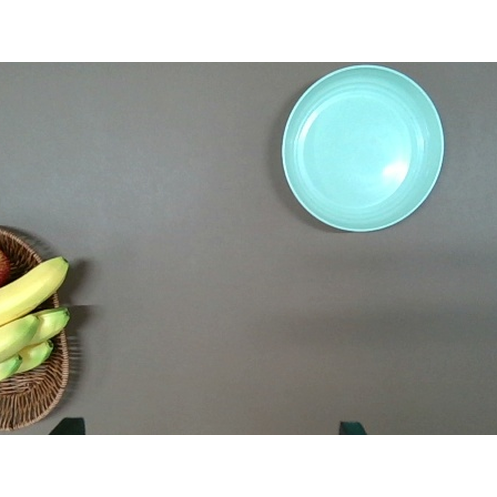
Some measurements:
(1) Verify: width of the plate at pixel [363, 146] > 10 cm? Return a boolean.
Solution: true
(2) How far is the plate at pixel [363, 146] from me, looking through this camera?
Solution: 54.3 cm
